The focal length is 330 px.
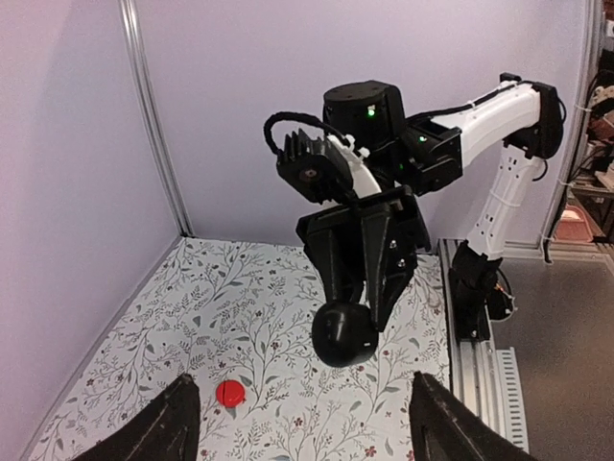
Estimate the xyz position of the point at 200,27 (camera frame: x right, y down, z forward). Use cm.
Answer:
(-23.6, -45.1, 62.5)

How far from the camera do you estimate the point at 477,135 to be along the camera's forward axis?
33.7 centimetres

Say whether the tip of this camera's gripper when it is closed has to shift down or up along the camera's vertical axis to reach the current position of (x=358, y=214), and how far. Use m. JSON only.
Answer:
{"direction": "up", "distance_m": 0.060}

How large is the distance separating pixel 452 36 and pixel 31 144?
82.8 cm

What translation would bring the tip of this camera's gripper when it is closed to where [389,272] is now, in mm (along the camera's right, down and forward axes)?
(64, -17, 147)

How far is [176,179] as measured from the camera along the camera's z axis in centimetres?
88.1

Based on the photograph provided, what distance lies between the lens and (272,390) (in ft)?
1.66

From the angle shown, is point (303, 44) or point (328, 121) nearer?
point (328, 121)

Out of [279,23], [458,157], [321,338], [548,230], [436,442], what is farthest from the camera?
[548,230]

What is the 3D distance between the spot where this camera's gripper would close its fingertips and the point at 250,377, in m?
0.49

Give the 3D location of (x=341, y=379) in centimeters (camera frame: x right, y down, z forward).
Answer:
(6.3, 26.1, 51.3)

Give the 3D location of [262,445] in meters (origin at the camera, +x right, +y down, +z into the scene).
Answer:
(-0.064, 0.336, 0.424)

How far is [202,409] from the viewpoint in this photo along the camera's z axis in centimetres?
47.8

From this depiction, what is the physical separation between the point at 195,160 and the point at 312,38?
1.442 ft

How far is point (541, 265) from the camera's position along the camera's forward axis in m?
0.66

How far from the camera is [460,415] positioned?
0.07 meters

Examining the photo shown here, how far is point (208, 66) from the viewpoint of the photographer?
2.226 ft

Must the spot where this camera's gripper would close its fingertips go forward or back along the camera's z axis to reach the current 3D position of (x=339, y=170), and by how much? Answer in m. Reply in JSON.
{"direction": "forward", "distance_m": 0.114}

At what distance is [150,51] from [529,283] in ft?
3.51

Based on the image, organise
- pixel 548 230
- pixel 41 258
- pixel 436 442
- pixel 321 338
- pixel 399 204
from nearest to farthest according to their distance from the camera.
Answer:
pixel 436 442
pixel 321 338
pixel 399 204
pixel 41 258
pixel 548 230

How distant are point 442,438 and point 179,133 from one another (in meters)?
0.87

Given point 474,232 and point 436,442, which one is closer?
point 436,442

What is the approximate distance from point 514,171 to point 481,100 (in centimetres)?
14.2

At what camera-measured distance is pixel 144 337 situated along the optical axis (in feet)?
2.02

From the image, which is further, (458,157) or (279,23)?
(279,23)

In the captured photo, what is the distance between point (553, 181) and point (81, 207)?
3.489 ft

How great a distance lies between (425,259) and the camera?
2.425 feet
